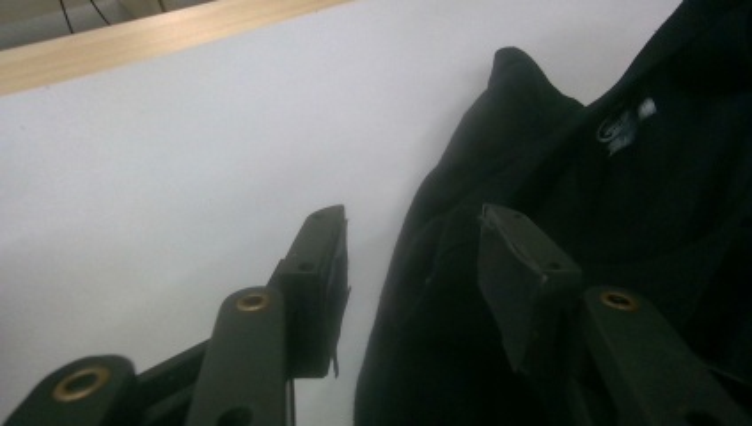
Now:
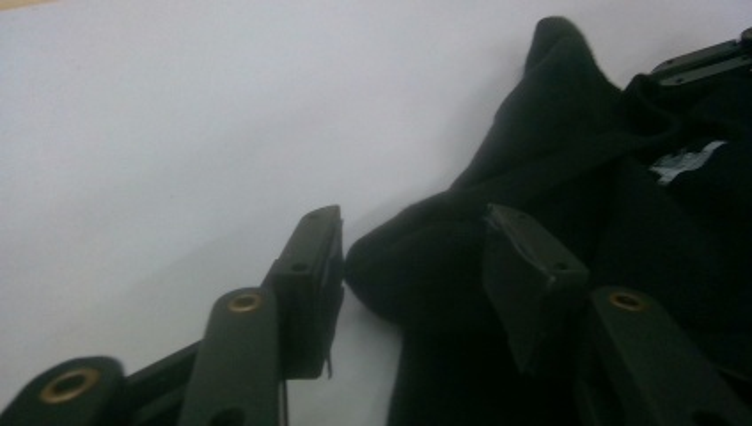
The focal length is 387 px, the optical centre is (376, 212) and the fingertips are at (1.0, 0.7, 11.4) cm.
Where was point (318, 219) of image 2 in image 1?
[323, 218]
